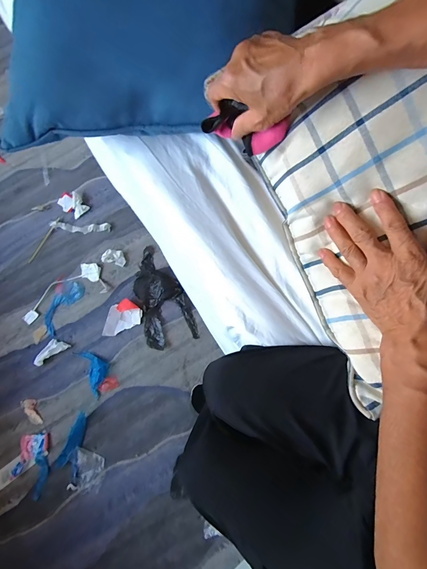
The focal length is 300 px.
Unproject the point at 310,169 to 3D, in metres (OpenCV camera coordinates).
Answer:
(0.109, -0.130, 0.342)

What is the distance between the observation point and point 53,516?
82.3 cm

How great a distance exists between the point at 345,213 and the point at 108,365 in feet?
2.663

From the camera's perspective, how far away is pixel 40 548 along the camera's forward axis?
0.799 m

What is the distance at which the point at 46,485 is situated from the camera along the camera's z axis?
835mm

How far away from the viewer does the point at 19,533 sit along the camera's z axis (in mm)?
807

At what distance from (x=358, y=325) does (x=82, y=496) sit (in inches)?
34.67

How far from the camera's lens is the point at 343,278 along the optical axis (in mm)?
347

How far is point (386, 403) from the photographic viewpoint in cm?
28.4

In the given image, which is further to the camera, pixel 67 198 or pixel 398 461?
pixel 67 198

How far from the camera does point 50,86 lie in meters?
0.435

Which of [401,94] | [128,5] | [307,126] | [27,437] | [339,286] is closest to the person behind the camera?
[401,94]

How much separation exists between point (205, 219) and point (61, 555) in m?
0.954

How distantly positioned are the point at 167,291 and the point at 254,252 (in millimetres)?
529

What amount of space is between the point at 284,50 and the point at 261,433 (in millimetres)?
439

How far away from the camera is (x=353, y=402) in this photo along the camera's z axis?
0.355m

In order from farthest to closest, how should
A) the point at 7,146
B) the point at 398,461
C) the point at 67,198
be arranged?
the point at 67,198
the point at 7,146
the point at 398,461

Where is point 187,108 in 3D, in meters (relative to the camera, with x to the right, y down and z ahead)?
(-0.038, -0.255, 0.439)

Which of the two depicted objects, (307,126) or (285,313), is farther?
(285,313)

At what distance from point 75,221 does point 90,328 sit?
14.13 inches

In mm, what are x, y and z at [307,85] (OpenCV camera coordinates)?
(87, -184, 280)

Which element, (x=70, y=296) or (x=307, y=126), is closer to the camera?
(x=307, y=126)

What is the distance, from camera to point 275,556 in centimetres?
39.4
